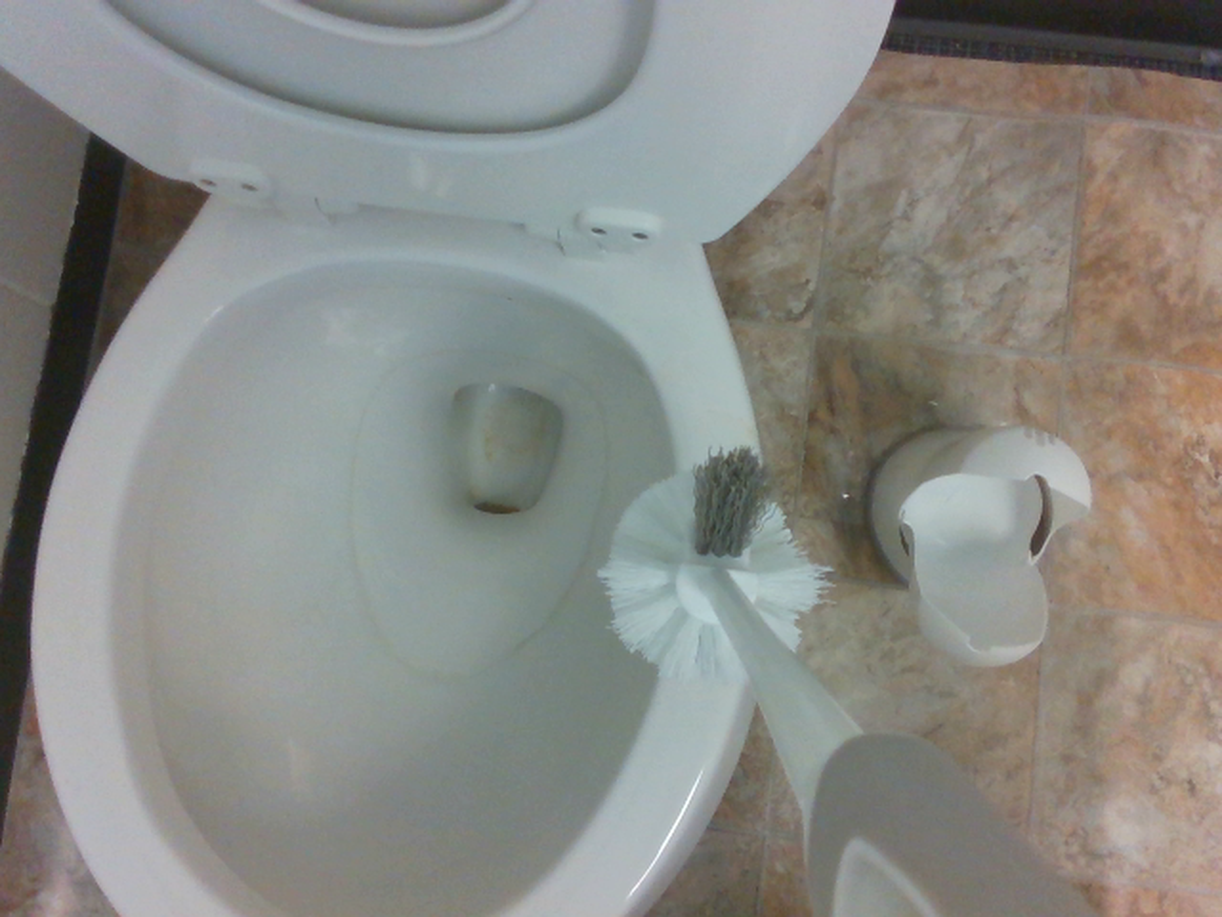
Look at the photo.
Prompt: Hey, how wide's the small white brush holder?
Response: Approx. 13.5 centimetres

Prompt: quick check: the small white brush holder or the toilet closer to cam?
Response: The toilet

